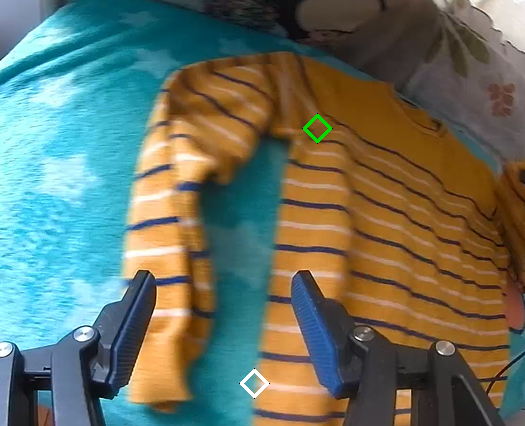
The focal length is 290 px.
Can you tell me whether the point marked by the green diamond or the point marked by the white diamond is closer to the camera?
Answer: point marked by the white diamond
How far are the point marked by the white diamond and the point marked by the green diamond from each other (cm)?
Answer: 24.1
